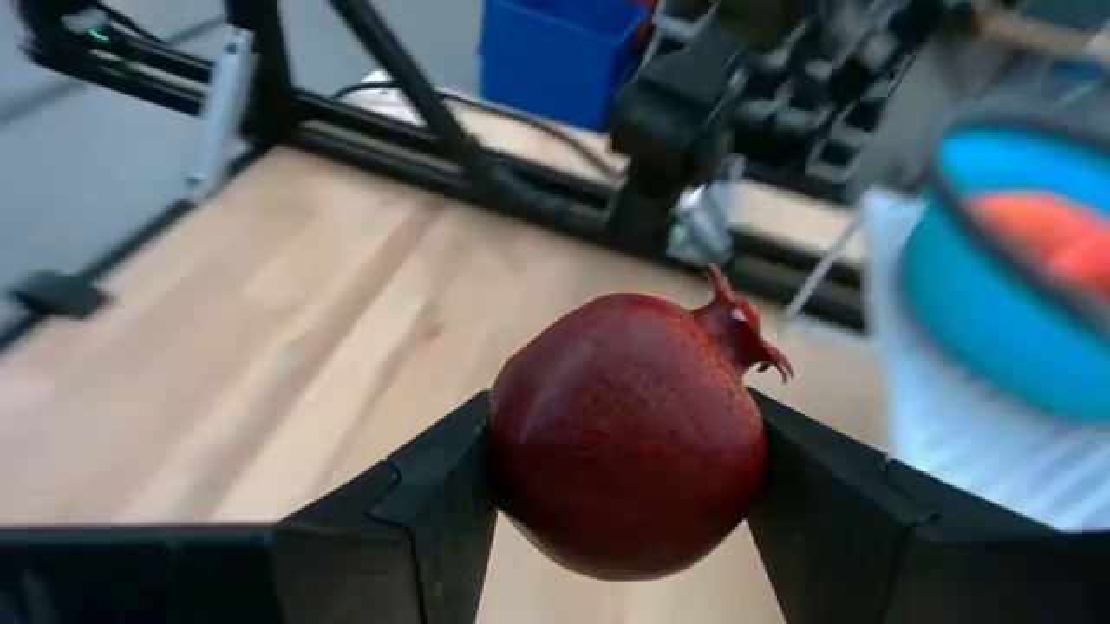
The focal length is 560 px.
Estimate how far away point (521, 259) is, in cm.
49.0
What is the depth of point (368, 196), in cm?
51.4
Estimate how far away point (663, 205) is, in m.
0.474
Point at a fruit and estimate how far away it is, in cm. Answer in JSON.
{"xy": [626, 423], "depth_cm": 7.7}
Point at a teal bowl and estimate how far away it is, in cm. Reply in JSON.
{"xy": [1015, 326], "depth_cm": 24.8}
